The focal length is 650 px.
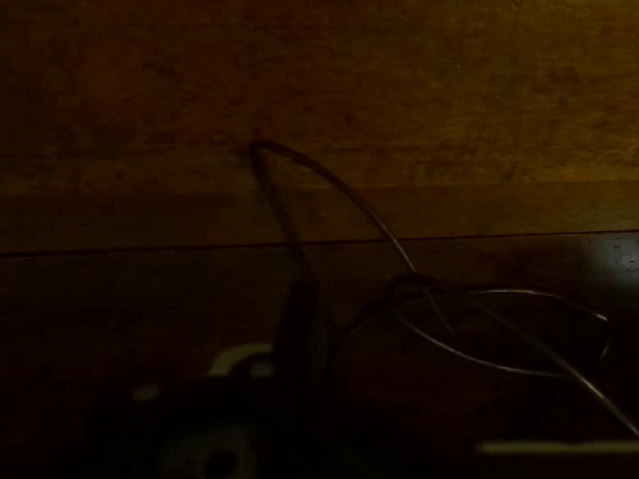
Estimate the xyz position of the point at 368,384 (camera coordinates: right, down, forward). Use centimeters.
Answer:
(3.8, 10.9, 48.8)

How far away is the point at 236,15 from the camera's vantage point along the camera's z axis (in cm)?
34.7

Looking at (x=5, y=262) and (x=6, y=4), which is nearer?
(x=6, y=4)

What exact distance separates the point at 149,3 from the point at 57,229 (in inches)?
5.93

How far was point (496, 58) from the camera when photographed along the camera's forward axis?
1.192 ft

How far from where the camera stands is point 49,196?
0.40 metres

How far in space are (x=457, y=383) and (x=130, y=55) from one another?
0.32 meters

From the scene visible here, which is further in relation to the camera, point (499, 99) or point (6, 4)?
point (499, 99)

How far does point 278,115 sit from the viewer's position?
0.38m

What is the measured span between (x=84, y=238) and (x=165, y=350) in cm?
9.9

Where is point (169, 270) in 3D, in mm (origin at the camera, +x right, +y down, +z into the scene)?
(-95, 20, 427)

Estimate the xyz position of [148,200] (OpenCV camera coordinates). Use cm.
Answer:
(-10.2, -2.4, 40.2)

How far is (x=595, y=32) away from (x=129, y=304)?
33.5cm

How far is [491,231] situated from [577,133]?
84 millimetres

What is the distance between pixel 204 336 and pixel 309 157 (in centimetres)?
15.1

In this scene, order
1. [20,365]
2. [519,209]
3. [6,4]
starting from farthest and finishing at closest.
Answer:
[20,365] → [519,209] → [6,4]

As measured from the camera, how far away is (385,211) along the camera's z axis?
41.3 centimetres

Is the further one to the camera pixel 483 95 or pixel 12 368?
pixel 12 368

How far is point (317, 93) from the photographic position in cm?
37.1

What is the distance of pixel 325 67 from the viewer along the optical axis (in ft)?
1.19

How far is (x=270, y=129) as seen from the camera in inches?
15.01

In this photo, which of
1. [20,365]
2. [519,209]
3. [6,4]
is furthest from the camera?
[20,365]

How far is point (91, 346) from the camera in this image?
0.46m
